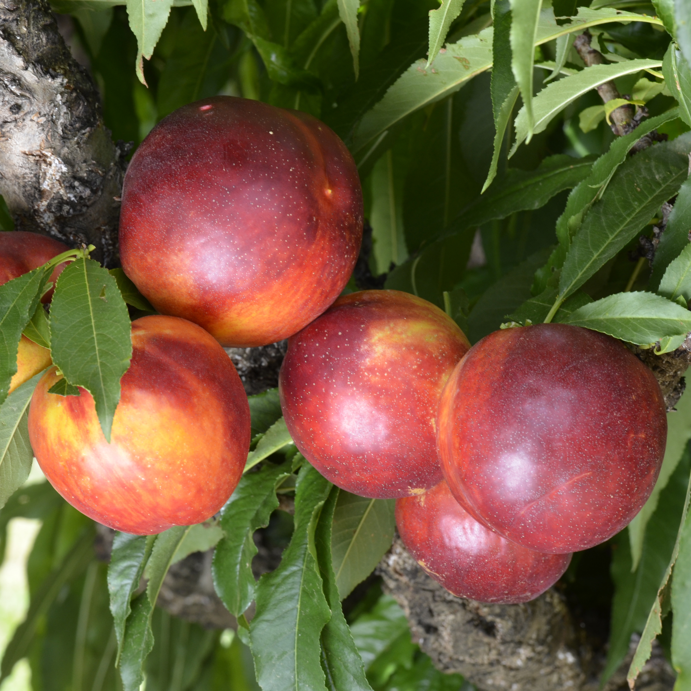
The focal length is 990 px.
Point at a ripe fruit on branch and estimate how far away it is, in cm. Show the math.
Location: (242, 218)
Edge pixels: (157, 125), (323, 309)
Span in the image = √((323 - 157)² + (309 - 125)²) = 248 px
Physical span ≈ 7.0 cm
Distance from the camera = focal length × physical span / span in the image = 990 × 7.0 / 248 = 27.9 cm
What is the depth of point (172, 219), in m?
0.273
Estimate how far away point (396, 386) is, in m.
0.289
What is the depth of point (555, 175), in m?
0.345
